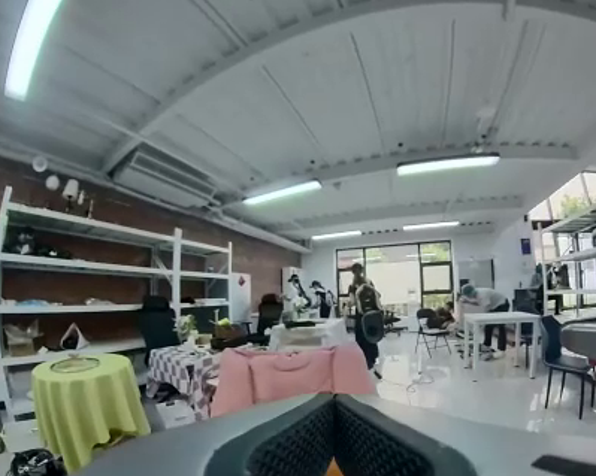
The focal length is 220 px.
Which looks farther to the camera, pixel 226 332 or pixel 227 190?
pixel 227 190

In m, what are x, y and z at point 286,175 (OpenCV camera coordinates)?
(-0.185, -0.936, 3.420)

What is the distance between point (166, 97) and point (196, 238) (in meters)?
2.39

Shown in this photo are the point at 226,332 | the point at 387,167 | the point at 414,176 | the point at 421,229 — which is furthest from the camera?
the point at 421,229

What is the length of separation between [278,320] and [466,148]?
3.78 metres

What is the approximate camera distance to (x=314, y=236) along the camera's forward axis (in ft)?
16.89

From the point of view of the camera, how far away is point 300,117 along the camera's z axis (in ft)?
7.41

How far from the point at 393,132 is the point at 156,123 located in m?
2.37

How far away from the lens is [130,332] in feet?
8.05

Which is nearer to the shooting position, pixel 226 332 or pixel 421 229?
pixel 226 332

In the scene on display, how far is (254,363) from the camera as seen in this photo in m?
0.87

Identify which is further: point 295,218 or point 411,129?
point 295,218

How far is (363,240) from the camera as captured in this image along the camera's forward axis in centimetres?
504.6

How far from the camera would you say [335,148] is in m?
2.75

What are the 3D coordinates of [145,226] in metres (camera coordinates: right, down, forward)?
(-2.165, -0.234, 3.033)

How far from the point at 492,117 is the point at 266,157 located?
264.9 cm

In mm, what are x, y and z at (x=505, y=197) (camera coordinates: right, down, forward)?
(4018, -1002, 3441)

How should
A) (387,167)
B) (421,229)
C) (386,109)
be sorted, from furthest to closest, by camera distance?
(421,229) → (387,167) → (386,109)

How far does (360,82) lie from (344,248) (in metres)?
3.74

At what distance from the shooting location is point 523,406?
1.02m

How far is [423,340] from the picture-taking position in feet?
12.62

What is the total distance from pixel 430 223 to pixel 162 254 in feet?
16.43

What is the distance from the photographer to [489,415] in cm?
109.6
